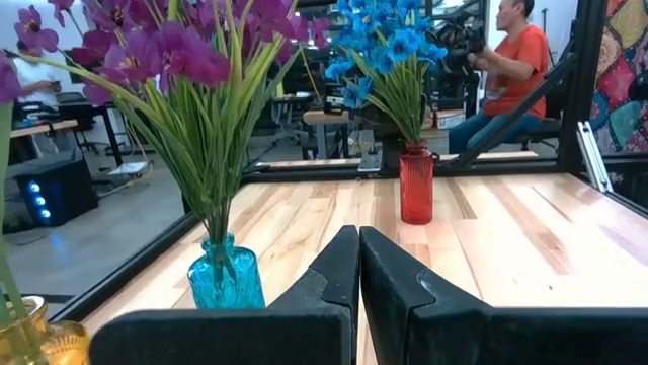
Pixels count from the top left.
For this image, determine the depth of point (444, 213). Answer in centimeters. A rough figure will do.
About 56 centimeters.

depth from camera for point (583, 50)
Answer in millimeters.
About 608 millimeters.

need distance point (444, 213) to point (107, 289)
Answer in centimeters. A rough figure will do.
Looks like 51 centimeters.

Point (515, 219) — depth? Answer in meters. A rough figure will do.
Around 0.52 meters.

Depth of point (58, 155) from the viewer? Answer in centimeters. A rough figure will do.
The depth is 310 centimeters.

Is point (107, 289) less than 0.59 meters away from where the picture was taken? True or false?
true

